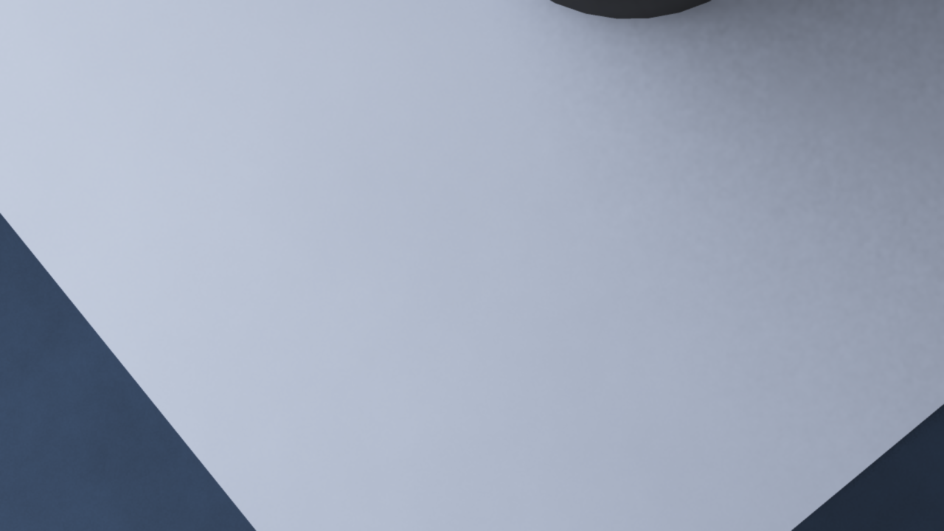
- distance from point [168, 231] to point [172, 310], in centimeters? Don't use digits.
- two centimetres
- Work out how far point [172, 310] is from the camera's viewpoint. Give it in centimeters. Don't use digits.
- sixty-nine centimetres
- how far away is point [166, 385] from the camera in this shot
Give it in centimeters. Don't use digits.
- sixty-nine centimetres
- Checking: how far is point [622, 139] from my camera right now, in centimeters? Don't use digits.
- seventy centimetres
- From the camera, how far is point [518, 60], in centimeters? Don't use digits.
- seventy centimetres
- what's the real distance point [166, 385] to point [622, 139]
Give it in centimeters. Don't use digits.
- twelve centimetres
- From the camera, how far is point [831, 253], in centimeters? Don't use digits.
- seventy centimetres
